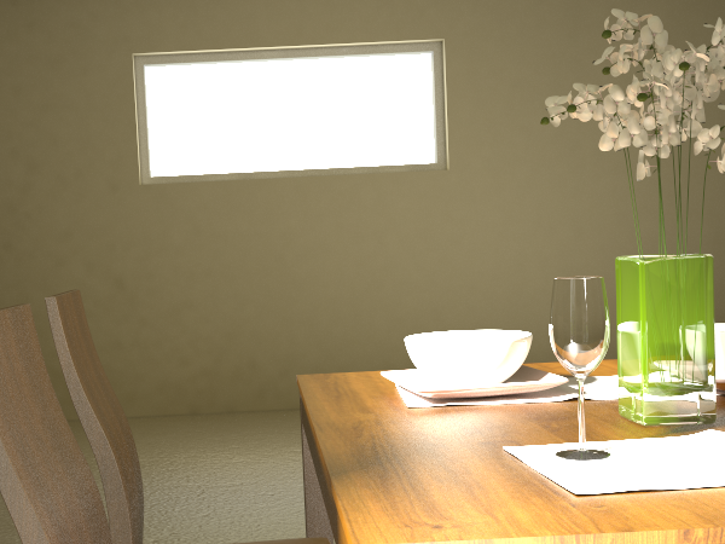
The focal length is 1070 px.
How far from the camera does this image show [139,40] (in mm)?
6925

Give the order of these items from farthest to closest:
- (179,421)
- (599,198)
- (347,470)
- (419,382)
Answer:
(599,198), (179,421), (419,382), (347,470)

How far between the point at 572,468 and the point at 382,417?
1.67ft

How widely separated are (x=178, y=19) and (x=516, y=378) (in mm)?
5421

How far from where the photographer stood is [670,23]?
7268mm

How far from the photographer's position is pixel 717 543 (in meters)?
1.06

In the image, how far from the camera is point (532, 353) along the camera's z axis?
23.7ft

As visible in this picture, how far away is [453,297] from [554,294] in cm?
578

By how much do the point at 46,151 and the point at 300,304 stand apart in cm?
193

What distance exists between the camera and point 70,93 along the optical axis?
689cm

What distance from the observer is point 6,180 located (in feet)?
22.5

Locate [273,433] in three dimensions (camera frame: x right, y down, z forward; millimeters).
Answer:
(-518, 943, 6209)

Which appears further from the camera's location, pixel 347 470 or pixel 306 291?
pixel 306 291

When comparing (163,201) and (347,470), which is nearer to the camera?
(347,470)

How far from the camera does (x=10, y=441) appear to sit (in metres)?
1.24

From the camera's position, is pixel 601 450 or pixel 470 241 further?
pixel 470 241

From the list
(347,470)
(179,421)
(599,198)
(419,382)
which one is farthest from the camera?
(599,198)

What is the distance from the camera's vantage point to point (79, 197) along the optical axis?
690 centimetres

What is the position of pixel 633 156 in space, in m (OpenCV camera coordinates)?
(1.77, -0.75, 7.27)

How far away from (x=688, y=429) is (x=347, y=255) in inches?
218

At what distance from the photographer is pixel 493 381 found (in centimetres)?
195

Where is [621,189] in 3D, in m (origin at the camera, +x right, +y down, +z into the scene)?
(1.69, -0.54, 7.26)

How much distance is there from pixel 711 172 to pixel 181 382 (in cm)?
375
